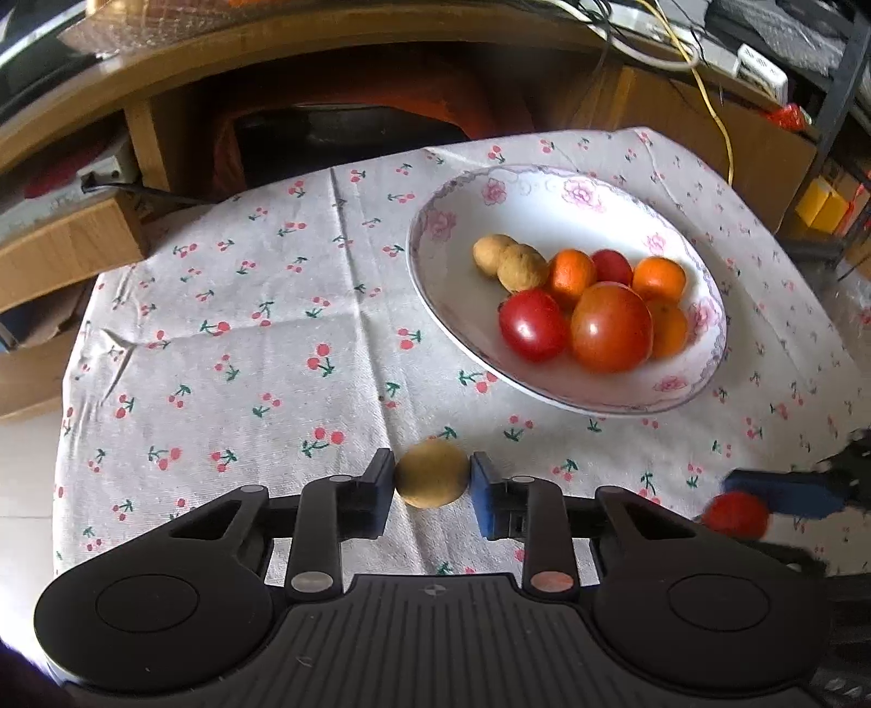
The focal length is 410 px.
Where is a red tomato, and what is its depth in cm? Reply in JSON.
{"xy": [533, 328], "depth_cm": 17.6}
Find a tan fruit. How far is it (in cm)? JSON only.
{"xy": [430, 475], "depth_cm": 14.1}
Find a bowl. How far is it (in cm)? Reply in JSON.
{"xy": [551, 209], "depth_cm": 25.1}
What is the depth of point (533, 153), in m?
0.294
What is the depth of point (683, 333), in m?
0.184
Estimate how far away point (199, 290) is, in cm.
21.4
